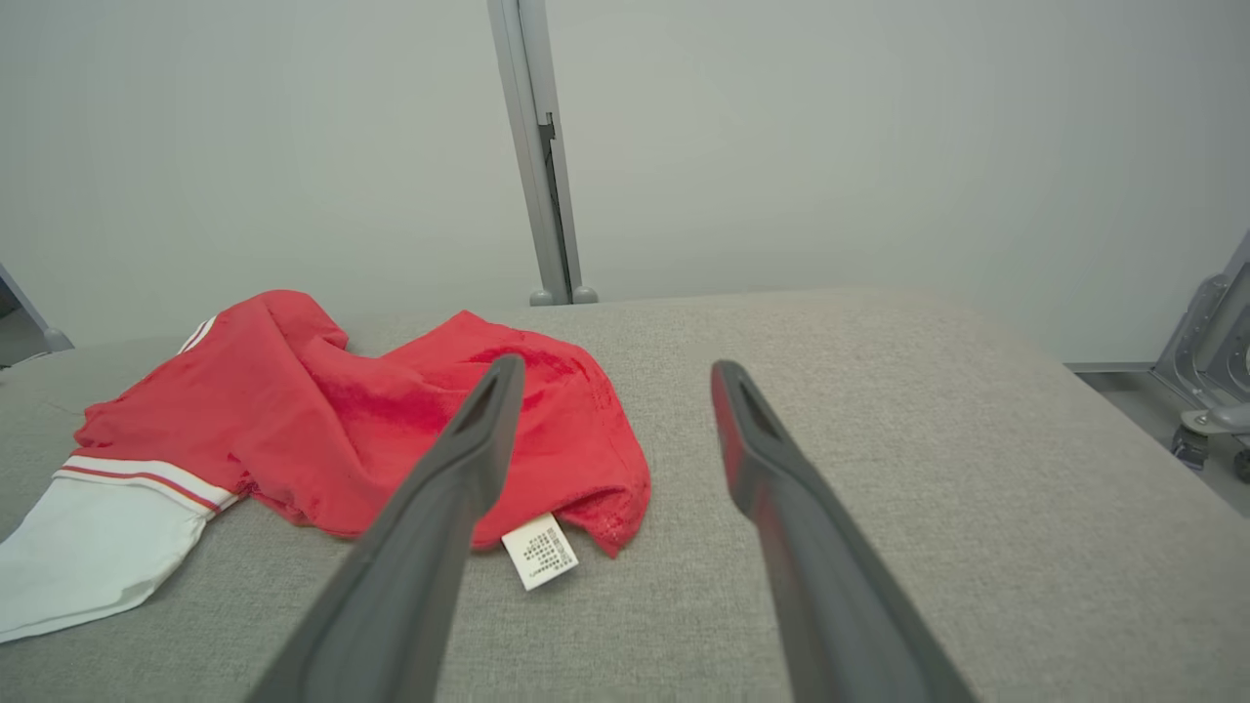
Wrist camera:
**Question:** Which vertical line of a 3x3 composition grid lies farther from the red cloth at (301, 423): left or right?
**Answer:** right

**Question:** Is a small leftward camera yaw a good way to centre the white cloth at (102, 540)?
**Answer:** yes

